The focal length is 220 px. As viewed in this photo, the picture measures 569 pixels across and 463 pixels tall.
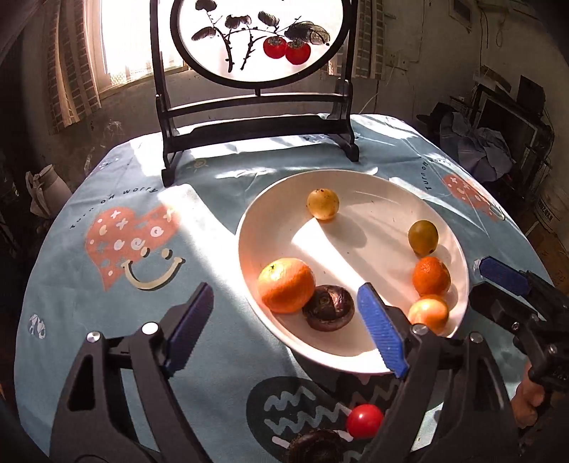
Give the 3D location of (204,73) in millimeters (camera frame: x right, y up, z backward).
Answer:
(-139, 266, -294)

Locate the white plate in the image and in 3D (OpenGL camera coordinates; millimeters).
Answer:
[387,199], at (146, 38, -285)

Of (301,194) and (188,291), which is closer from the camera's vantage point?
(188,291)

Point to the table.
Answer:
[53,380]

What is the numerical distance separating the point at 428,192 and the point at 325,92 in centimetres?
82.9

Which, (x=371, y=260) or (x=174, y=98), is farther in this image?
(x=174, y=98)

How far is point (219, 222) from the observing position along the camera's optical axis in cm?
26.3

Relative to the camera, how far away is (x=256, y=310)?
15.1 cm

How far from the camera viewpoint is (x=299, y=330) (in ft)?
0.527

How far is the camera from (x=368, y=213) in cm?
27.4

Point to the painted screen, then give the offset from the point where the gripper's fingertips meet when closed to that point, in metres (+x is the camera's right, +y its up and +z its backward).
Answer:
[256,38], offset (-0.046, 0.342, -0.129)

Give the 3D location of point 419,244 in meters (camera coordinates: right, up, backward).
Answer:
(0.153, -0.021, -0.212)

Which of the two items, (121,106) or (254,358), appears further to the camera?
(121,106)

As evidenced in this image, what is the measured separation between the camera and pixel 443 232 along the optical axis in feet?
0.736

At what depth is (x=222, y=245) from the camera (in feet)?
0.784

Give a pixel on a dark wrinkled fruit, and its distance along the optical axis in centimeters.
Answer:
[328, 312], 15.8 centimeters

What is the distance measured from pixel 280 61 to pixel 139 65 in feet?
2.646

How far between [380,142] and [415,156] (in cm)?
9.0

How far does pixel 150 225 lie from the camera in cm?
25.1

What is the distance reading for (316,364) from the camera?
0.152 meters

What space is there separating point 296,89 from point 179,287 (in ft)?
3.213
